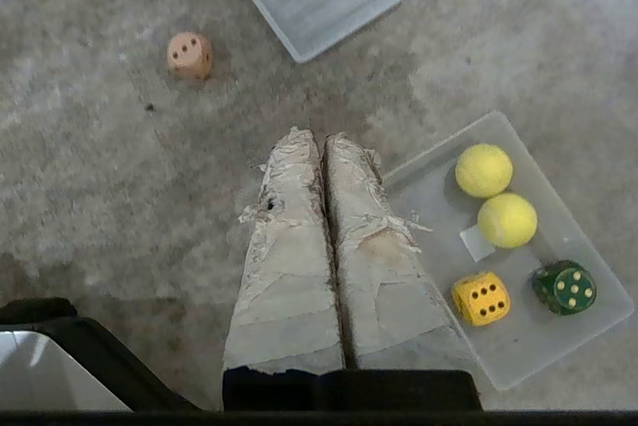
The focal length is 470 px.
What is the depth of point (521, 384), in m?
0.567
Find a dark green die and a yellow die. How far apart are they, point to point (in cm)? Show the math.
Dark green die: pixel (562, 281), depth ≈ 52.9 cm
Yellow die: pixel (478, 291), depth ≈ 53.6 cm
Difference in the image plane ≈ 9.5 cm
Depth difference = 53.6 − 52.9 = 0.7 cm
Straight-line distance = √(difference in the image plane² + depth difference²) = √(9.5² + 0.7²) = 9.5 cm
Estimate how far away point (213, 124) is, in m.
0.647
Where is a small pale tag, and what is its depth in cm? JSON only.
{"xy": [478, 247], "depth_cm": 59.2}
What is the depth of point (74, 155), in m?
0.656
